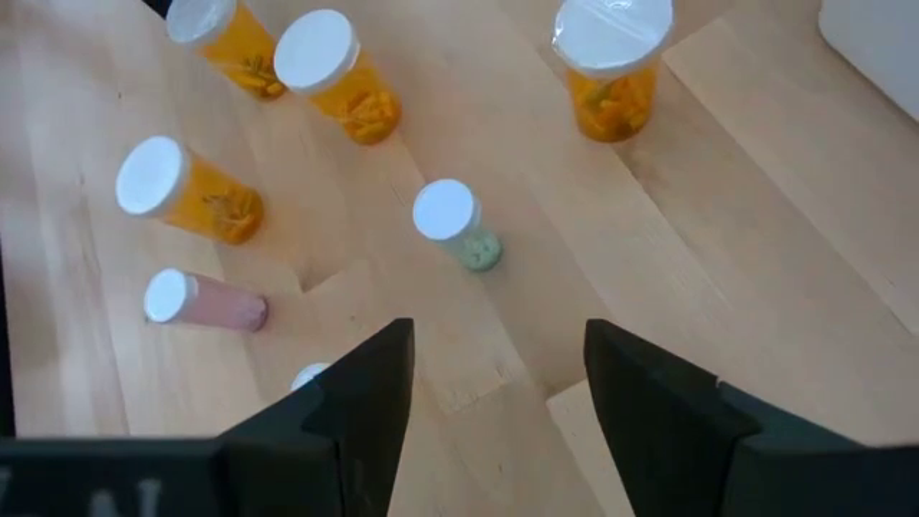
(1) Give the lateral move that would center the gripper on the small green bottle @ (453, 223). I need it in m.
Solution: 0.012 m to the left
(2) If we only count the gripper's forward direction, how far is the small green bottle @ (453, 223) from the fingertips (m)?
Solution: 0.083 m
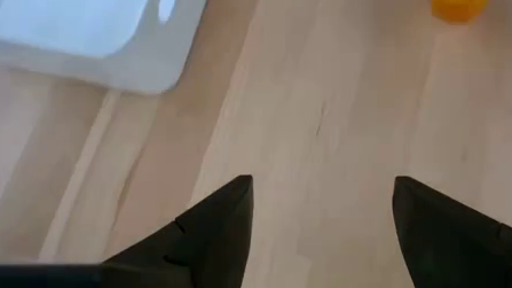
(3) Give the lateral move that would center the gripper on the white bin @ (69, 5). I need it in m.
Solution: 0.199 m to the left
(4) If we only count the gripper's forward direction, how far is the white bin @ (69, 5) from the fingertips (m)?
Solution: 0.236 m
